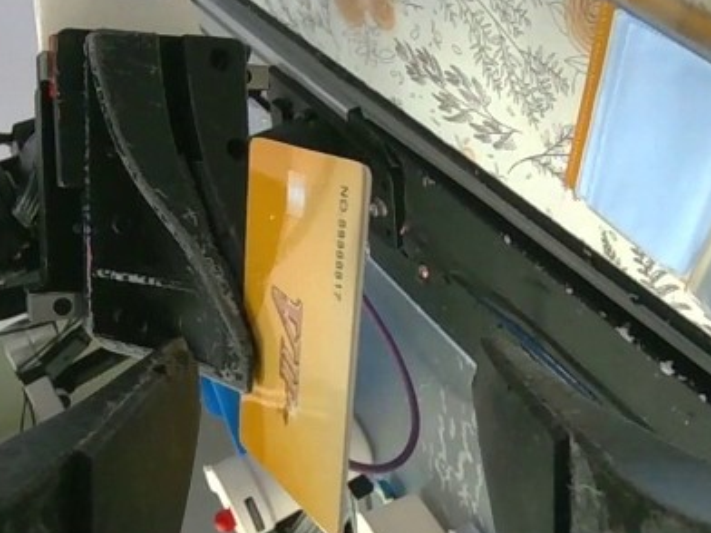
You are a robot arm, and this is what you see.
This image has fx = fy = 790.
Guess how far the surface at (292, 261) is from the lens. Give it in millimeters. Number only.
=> 184
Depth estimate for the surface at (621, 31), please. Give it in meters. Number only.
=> 0.287
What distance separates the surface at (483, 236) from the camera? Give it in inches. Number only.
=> 18.0
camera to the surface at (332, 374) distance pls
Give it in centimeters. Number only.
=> 17.1
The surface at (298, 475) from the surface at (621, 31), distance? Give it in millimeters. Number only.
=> 201
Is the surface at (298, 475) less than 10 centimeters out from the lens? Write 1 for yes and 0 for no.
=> 0
